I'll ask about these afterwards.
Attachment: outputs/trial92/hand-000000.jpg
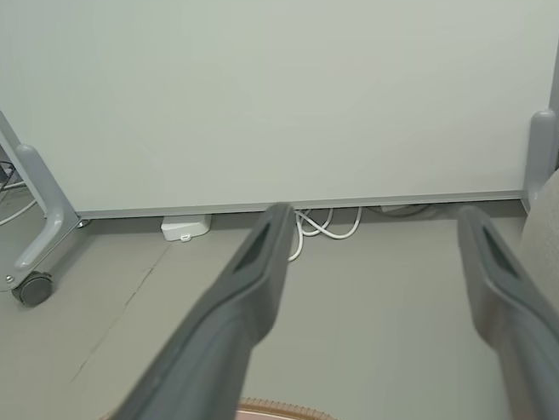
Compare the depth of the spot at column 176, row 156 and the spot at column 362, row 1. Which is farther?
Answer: spot at column 176, row 156
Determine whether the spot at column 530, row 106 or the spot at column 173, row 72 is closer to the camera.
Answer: spot at column 530, row 106
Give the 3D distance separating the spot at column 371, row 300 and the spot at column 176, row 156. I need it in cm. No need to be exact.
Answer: 44
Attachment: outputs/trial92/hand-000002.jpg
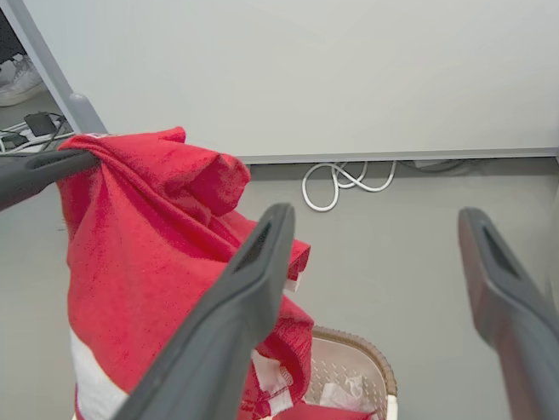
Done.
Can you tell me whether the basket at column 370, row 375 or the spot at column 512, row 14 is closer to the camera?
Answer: basket at column 370, row 375
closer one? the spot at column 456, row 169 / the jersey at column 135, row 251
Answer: jersey at column 135, row 251
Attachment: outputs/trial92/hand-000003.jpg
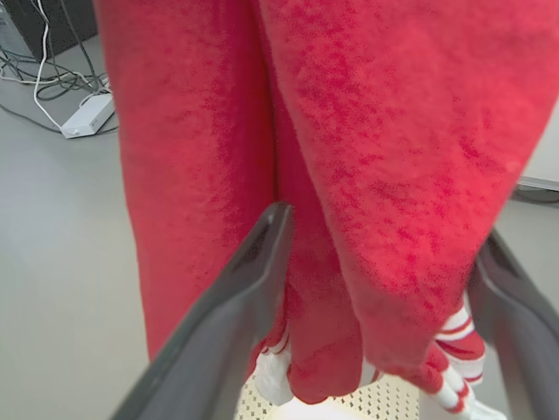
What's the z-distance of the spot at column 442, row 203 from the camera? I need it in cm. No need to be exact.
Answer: 8
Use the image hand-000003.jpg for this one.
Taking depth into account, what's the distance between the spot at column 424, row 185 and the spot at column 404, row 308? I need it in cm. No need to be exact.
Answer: 3
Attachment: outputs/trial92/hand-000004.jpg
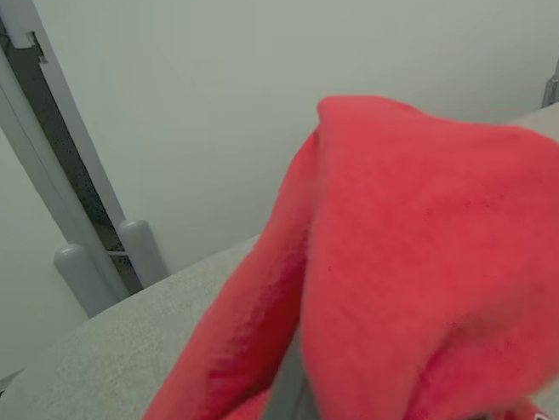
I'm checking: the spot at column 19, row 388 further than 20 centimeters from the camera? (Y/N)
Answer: Y
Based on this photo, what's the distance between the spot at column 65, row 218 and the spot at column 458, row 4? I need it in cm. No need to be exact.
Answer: 68
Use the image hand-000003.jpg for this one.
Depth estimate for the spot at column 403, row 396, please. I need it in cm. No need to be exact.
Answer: 45
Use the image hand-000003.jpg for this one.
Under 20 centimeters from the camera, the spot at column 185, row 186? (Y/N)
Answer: Y
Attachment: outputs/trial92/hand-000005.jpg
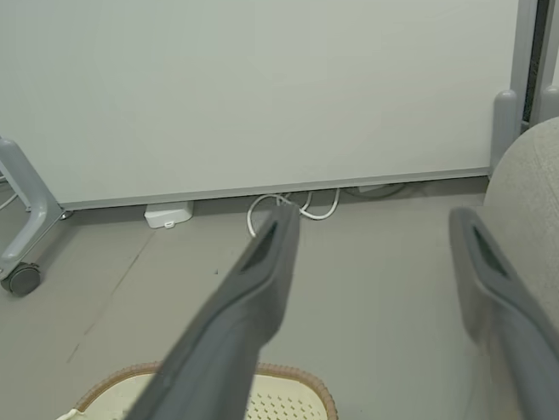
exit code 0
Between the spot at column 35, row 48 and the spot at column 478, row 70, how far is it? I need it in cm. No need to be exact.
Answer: 74
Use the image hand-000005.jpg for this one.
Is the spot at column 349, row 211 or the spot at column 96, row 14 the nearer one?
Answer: spot at column 96, row 14
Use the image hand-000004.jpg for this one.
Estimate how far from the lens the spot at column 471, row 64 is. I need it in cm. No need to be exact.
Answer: 76
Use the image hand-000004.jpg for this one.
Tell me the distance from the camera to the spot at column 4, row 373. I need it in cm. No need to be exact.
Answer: 65
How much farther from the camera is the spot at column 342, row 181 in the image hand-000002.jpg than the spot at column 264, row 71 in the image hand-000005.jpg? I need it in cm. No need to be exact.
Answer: 16
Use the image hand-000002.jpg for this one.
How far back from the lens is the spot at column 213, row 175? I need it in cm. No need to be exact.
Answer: 24
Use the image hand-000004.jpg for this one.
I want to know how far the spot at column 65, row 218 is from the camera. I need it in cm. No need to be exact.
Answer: 59
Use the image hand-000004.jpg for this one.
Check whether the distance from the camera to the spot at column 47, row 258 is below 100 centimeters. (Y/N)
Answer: Y
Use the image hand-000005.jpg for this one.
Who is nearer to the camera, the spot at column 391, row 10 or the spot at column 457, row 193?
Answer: spot at column 391, row 10
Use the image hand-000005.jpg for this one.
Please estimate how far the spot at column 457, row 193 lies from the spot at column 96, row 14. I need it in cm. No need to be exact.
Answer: 72
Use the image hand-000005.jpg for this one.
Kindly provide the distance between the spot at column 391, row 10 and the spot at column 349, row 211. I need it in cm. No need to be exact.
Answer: 41
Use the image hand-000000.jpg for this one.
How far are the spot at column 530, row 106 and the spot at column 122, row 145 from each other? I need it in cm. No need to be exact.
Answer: 72
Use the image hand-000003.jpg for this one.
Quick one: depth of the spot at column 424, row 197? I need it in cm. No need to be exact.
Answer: 8
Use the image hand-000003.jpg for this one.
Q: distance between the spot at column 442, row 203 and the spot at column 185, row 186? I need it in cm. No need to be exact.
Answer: 6
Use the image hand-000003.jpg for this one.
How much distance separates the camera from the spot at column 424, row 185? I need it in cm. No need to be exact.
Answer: 8
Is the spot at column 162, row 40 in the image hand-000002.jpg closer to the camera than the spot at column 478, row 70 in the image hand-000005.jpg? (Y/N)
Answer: N
